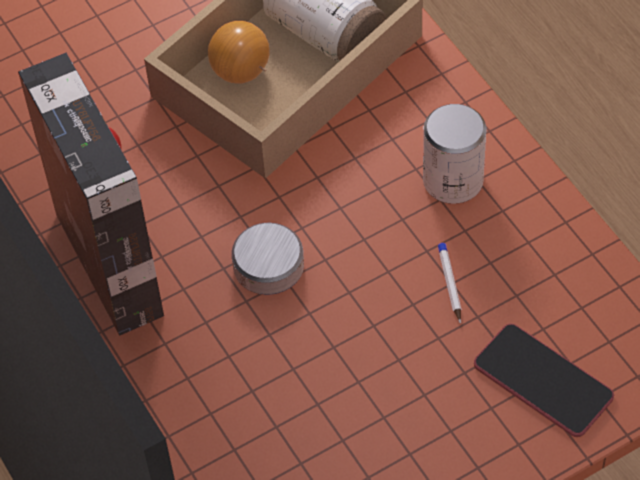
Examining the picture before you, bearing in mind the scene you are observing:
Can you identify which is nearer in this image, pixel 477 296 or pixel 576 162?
pixel 477 296

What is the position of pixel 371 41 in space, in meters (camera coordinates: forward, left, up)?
(2.341, -0.064, 0.247)

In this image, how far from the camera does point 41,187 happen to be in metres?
2.327

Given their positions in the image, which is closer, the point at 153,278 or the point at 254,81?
the point at 153,278

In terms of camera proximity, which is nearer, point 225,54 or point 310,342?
point 310,342

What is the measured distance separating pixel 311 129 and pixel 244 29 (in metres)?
0.151

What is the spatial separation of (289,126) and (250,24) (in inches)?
6.32

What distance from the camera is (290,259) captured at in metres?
2.212

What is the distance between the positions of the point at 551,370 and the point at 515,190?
10.24 inches

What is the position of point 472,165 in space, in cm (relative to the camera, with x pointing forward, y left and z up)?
(223.1, -18.1, 8.8)

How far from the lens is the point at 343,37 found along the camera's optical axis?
2.349 meters

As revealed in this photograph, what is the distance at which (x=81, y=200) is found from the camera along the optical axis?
2.014 m

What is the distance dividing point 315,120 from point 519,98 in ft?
3.596

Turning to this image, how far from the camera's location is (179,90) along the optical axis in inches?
91.62

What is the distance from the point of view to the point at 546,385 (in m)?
2.135

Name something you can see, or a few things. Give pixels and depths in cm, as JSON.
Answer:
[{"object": "jar", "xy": [327, 22], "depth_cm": 235.5}, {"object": "can", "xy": [267, 258], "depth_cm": 221.4}]

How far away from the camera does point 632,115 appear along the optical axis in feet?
10.949

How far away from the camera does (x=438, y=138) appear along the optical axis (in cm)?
221.0
